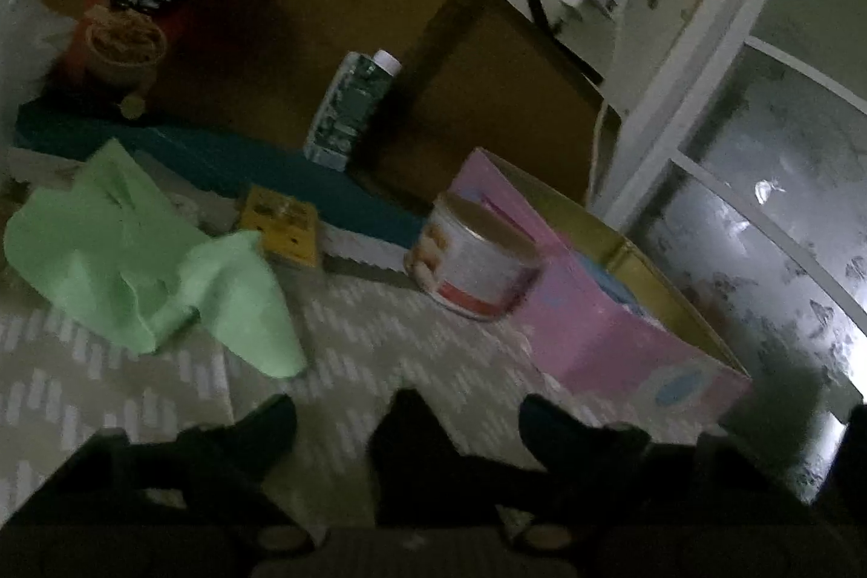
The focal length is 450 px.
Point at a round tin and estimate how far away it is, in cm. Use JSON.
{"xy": [476, 263], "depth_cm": 27.3}
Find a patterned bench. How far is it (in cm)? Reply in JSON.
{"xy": [50, 396], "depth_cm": 10.1}
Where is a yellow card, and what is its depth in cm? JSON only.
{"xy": [282, 233], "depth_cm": 23.4}
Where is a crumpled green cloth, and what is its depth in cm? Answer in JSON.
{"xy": [149, 269], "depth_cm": 15.3}
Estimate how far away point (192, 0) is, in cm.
24.8
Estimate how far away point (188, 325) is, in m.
0.159
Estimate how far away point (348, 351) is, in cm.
20.2
